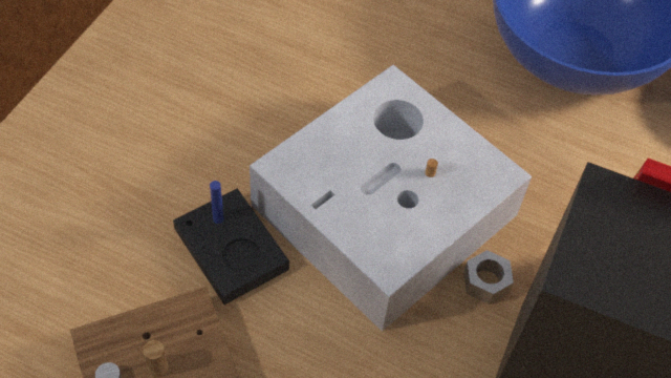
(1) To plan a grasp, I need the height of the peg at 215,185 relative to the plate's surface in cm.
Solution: 4.5 cm
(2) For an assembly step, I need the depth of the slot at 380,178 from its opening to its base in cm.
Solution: 0.5 cm
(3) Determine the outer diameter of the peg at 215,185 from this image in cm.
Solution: 0.8 cm
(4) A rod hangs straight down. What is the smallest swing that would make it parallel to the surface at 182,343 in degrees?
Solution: 90°
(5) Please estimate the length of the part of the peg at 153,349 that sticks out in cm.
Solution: 2.9 cm
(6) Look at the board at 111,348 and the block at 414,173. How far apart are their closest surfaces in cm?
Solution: 7.6 cm
